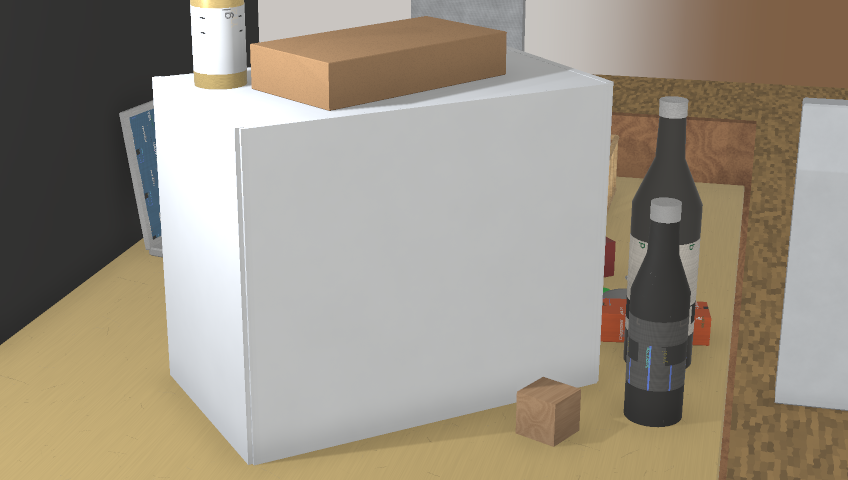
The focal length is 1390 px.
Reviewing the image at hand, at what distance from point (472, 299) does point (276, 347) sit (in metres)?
0.213

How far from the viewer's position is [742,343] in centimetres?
329.7

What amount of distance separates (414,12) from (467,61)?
316.9 cm

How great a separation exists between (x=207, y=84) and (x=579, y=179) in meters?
0.387

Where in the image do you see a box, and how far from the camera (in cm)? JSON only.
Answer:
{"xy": [377, 61], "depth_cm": 131.7}

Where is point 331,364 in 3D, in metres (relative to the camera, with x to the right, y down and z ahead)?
(-0.089, 0.120, 1.346)

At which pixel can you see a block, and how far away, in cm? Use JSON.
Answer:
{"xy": [548, 411], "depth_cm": 136.9}

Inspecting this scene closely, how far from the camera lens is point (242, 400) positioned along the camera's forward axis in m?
1.324

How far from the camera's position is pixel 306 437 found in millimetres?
1357

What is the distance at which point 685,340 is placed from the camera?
1401mm

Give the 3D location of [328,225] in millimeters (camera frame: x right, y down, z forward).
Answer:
(-89, -14, 1299)

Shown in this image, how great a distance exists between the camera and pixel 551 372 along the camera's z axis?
148.2cm

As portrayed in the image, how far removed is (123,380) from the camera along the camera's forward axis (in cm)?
151.8

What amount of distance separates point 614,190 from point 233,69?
36.61 inches

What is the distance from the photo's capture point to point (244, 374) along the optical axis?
130.7 centimetres

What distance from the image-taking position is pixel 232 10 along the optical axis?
4.440 feet

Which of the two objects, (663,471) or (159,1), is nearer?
(663,471)

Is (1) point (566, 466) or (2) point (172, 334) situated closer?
(1) point (566, 466)

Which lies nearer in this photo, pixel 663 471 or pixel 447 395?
pixel 663 471
